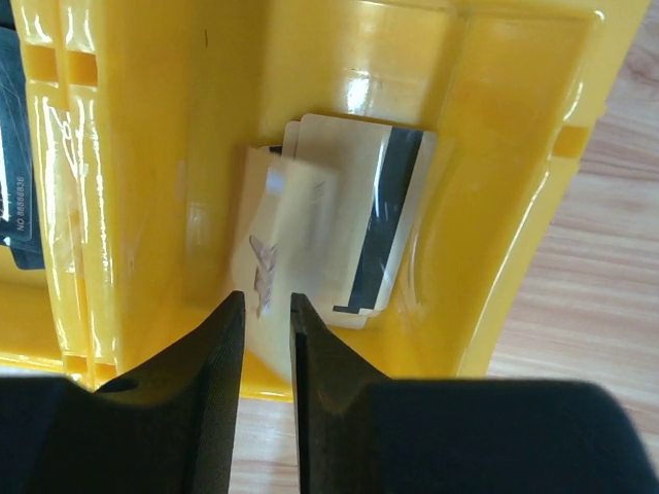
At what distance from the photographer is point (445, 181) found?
0.540 ft

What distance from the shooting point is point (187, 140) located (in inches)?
6.83

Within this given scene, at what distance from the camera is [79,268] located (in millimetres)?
114

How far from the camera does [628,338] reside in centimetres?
23.8

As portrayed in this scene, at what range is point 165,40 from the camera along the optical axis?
127 mm

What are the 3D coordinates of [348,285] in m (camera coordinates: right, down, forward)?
(0.008, 0.018, 0.205)

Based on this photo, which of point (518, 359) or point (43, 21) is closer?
point (43, 21)

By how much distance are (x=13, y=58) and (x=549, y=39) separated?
174 mm

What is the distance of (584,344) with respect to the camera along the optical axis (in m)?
0.239

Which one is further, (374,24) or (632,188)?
(632,188)

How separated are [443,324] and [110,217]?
0.107m

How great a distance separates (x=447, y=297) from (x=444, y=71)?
8.4 centimetres

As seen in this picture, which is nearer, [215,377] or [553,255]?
[215,377]

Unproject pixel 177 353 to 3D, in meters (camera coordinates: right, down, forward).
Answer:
(-0.032, 0.022, 0.090)

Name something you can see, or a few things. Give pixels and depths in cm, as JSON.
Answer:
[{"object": "yellow bin", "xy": [524, 227], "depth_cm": 11.7}, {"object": "blurred pale credit card", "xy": [290, 220], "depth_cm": 16.9}]

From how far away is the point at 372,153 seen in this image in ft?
0.580

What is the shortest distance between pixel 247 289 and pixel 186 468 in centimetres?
11.3

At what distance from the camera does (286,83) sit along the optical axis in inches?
6.56
